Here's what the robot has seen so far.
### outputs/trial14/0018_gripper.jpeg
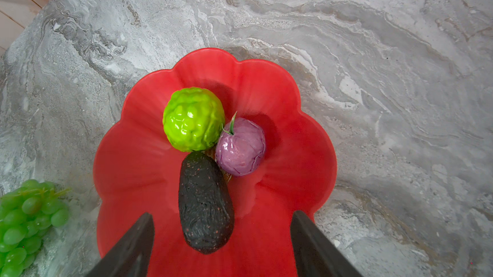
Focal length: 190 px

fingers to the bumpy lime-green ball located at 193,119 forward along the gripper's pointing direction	4 inches
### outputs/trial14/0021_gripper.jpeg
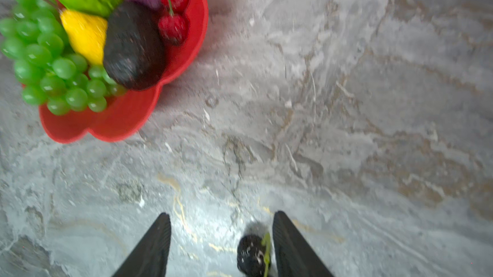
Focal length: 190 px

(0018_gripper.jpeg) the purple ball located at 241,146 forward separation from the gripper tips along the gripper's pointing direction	4 inches
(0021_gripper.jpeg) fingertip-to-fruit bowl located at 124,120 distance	5 inches
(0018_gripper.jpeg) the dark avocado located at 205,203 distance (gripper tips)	3 inches
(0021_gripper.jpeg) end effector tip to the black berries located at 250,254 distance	3 inches
